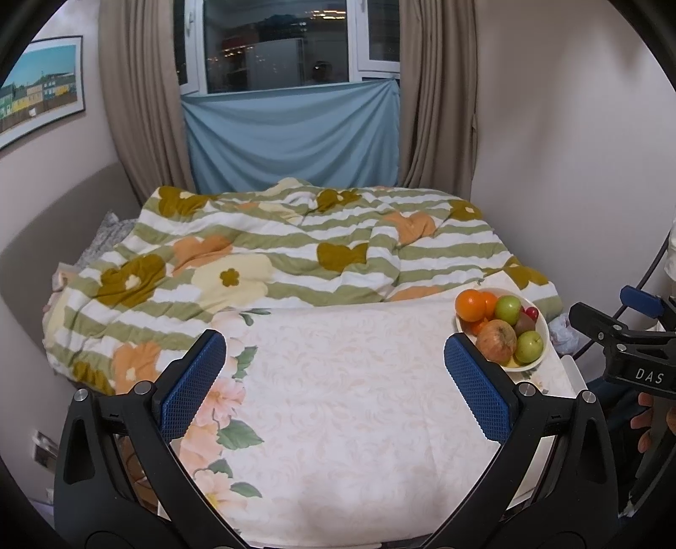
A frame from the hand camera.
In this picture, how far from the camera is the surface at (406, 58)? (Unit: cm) 102.5 cm
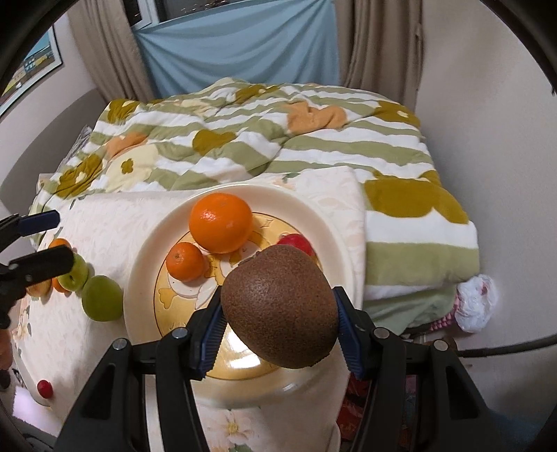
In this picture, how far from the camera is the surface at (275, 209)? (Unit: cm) 20.9 cm
